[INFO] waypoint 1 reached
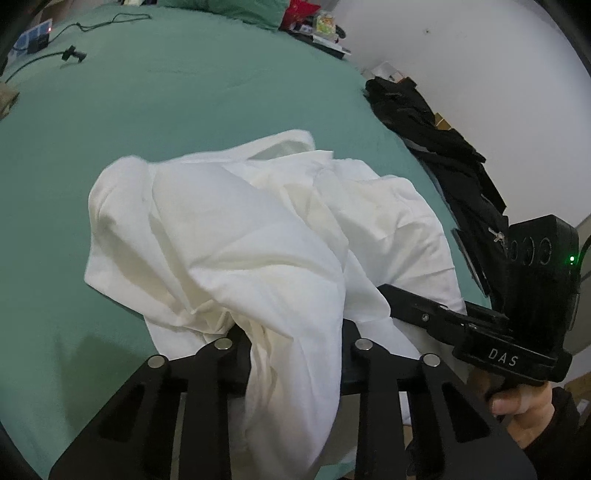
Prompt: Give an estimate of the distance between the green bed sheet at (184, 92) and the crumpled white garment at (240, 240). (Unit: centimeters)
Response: 22.1

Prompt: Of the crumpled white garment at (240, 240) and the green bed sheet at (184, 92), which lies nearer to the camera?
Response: crumpled white garment

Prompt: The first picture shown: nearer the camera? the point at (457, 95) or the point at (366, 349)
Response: point at (366, 349)

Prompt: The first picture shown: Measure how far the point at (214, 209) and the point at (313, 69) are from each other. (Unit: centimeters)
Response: 62.6

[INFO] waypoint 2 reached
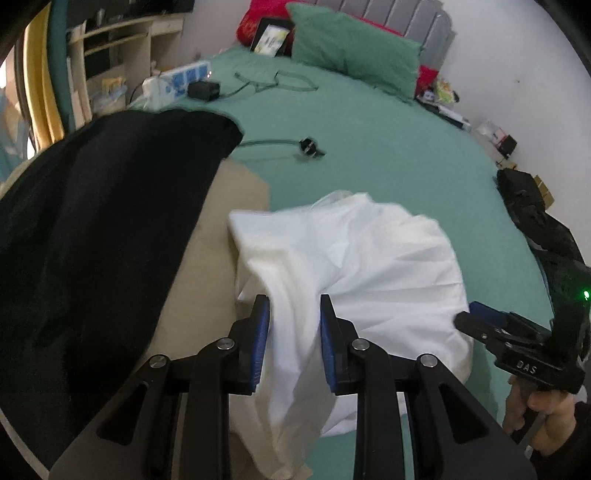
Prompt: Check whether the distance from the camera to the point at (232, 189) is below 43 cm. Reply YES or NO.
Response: YES.

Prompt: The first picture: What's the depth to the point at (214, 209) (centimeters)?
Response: 8.8

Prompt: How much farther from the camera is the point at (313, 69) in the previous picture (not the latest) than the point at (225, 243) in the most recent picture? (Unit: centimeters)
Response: 34.4

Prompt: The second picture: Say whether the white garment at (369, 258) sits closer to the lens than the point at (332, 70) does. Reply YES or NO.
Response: YES.

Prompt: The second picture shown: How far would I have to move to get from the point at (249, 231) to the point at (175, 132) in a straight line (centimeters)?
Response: 9.8

